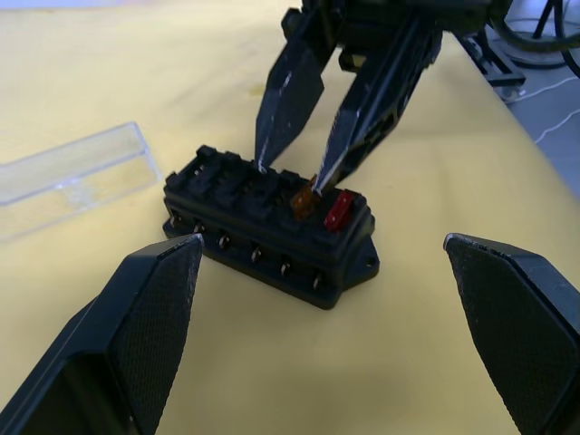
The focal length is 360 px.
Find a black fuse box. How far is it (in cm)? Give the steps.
Position in the image: (220, 198)
Edge pixels: (165, 194), (379, 263)
Size in pixels = sqrt((379 - 165)^2 + (263 - 194)^2) = 225 px
Actual size ≈ 10.2 cm
Depth = focal length * actual size / size in pixels = 360 * 10.2 / 225 = 16.3 cm
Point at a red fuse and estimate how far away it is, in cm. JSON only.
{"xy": [339, 215], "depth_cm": 13.6}
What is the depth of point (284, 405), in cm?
12.1
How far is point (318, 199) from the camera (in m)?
0.144
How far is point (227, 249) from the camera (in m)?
0.163
